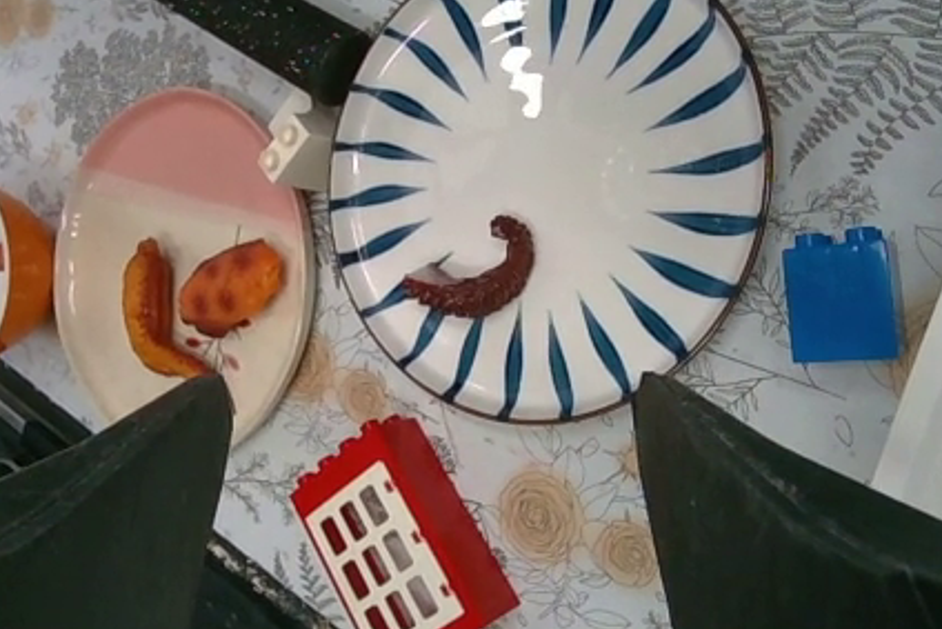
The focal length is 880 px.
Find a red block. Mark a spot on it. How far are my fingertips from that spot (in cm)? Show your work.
Where the fingertips would meet: pixel (430, 393), depth ≈ 14.9 cm
Red block: pixel (416, 572), depth ≈ 36.8 cm
Forward = object depth − fingertip depth = 36.8 − 14.9 = 21.9 cm
Right of the fingertips ≈ -0.8 cm
Down from the fingertips ≈ 10.4 cm
Straight-line distance = √(forward² + right² + down²) = √(21.9² + (-0.8)² + 10.4²) = 24.3 cm
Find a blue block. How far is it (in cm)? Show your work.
Position in the image: (840, 287)
Opposite edges: (835, 243), (847, 358)
Size in the image = √((847 − 835)² + (358 − 243)²) = 116 px
True size ≈ 3.7 cm
Depth = focal length × true size / size in the image = 880 × 3.7 / 116 = 28.1 cm
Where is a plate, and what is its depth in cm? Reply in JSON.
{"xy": [563, 83], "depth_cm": 36.3}
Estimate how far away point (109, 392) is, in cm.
52.6
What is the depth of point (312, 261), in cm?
43.8
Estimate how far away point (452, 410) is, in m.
0.40
